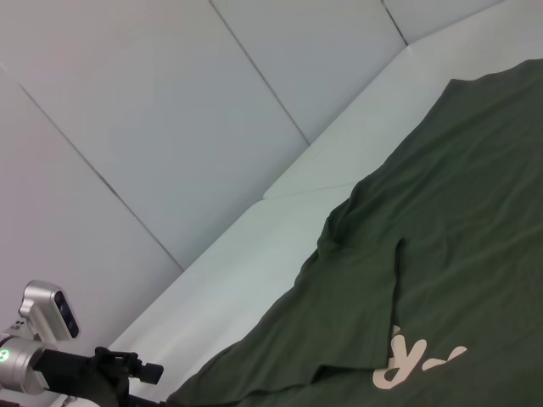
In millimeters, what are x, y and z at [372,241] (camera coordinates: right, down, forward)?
(110, 41, 588)

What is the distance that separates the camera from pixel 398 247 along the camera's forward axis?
21.45 inches

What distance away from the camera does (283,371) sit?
48.6cm

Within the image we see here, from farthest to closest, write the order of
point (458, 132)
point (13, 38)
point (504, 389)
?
1. point (13, 38)
2. point (458, 132)
3. point (504, 389)

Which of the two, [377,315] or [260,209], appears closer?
[377,315]

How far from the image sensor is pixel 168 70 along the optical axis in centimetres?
102.6

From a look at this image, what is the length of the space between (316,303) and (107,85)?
0.644 m

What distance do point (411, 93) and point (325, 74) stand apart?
290mm

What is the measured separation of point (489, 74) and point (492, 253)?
0.463 meters

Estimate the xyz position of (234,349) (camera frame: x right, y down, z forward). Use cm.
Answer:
(-4.4, 15.2, 54.5)

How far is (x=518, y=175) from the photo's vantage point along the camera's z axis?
51.8 centimetres

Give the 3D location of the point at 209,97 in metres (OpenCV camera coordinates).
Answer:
(-0.138, -0.226, 1.070)

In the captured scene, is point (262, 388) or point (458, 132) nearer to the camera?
point (262, 388)

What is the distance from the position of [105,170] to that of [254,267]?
385 mm

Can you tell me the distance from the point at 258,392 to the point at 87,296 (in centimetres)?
54.9

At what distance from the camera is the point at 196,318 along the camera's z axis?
0.745 m

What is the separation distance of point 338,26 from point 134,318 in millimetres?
800

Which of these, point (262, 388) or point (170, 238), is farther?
point (170, 238)

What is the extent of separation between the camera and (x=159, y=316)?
0.845 m

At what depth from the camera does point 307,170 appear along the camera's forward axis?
3.297 ft

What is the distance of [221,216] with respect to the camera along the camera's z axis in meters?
1.080

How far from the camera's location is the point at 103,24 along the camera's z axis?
3.162 feet

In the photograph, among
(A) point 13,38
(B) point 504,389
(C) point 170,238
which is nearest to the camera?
(B) point 504,389
